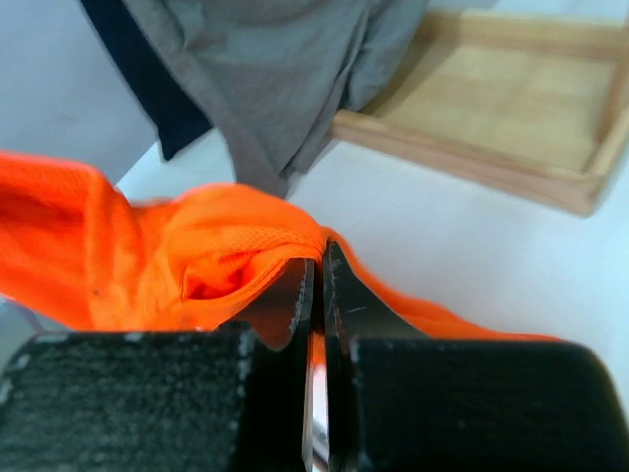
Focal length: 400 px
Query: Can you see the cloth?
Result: Yes.
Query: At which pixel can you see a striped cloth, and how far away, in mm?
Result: Not in frame.
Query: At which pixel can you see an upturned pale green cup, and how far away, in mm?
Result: No upturned pale green cup in this image.
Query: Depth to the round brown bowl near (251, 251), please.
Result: Not in the image.
